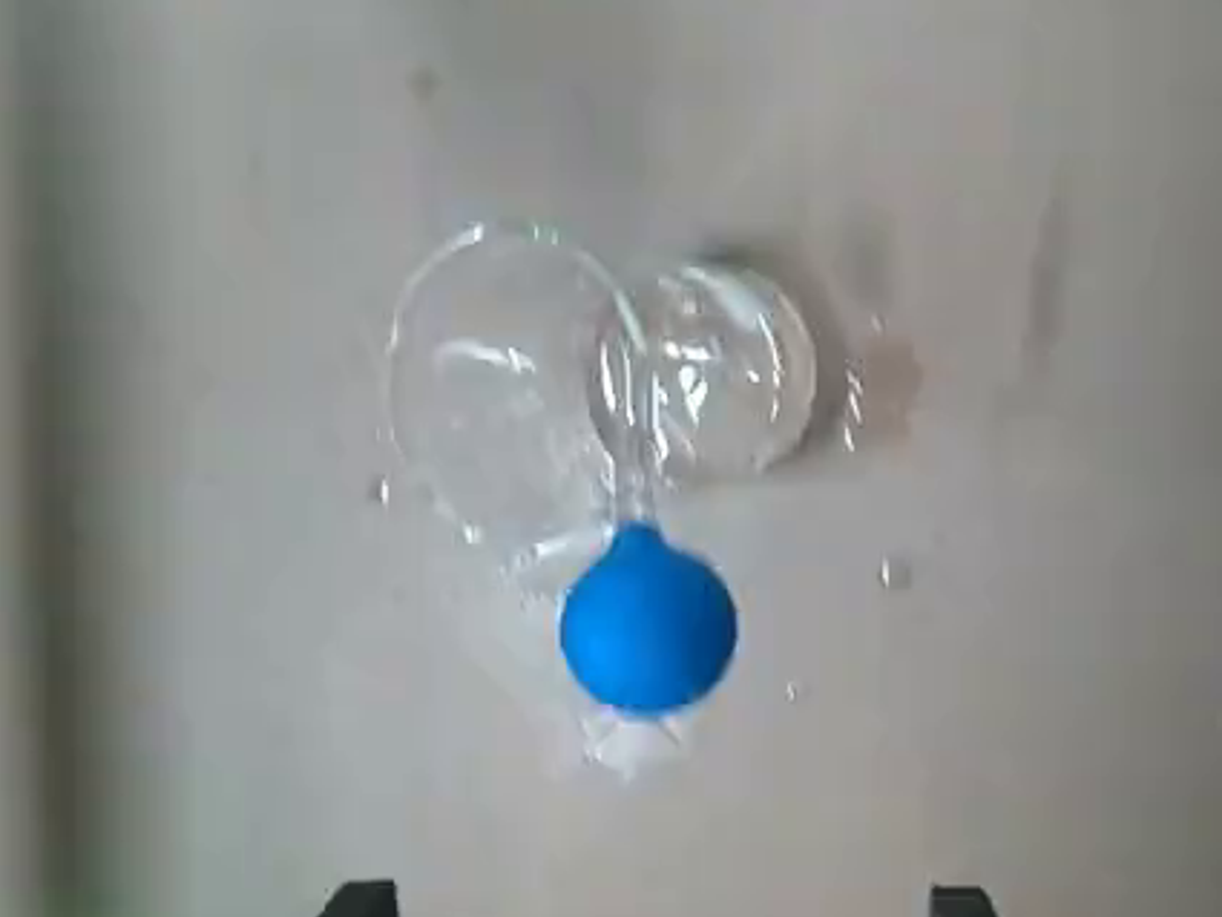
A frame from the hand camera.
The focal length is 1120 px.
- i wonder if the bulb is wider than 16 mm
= Yes
